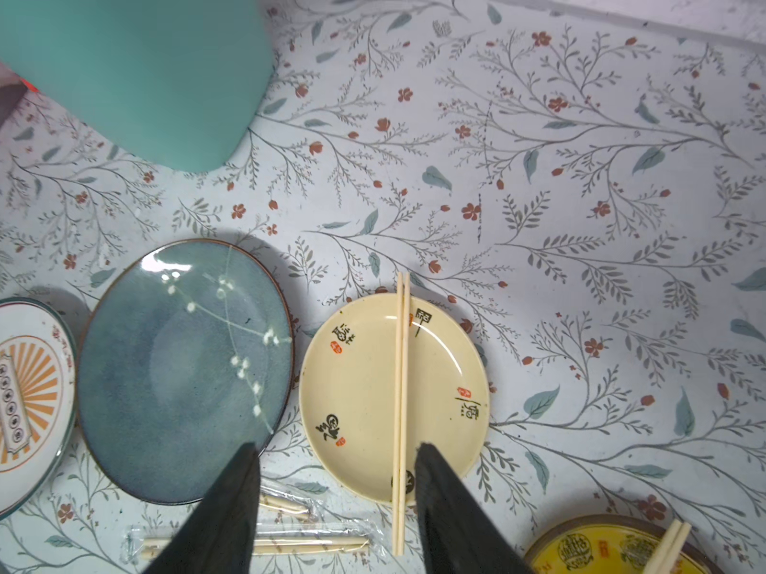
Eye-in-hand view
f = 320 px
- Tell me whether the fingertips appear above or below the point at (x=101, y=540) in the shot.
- Above.
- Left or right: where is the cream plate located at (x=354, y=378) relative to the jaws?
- Right.
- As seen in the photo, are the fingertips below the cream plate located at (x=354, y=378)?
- Yes.
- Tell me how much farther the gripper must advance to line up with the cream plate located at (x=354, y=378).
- 6.1 inches.
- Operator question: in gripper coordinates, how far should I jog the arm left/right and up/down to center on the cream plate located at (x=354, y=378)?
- Right 0.5 inches, down 4.3 inches.
